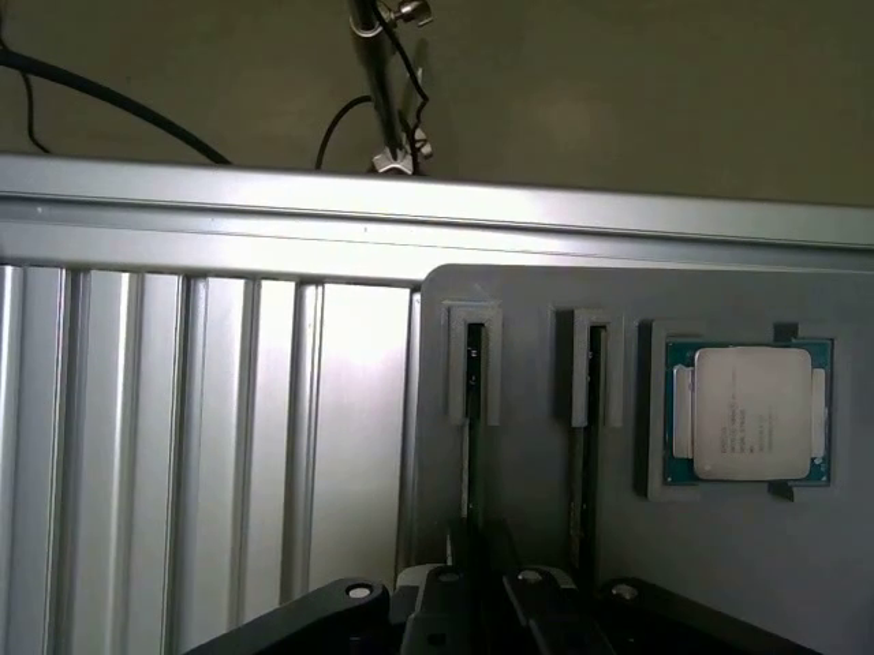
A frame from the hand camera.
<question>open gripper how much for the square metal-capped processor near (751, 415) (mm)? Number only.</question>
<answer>37</answer>
